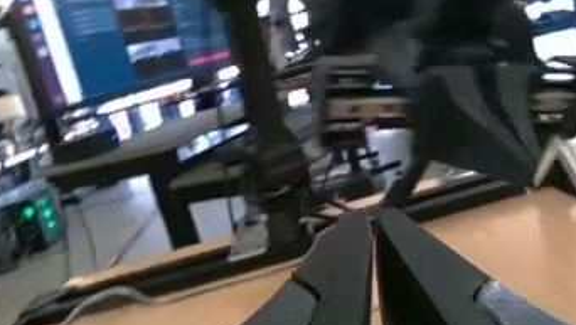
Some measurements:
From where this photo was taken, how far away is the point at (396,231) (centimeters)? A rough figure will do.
About 9 centimeters.
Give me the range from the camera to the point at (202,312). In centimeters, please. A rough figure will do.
Approximately 67 centimeters.
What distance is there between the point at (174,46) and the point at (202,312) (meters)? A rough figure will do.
It's about 1.03 meters.
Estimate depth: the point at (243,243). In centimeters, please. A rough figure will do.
79 centimeters from the camera.
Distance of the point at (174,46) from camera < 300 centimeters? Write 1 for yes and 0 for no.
1
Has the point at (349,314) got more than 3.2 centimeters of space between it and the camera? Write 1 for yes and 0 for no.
1
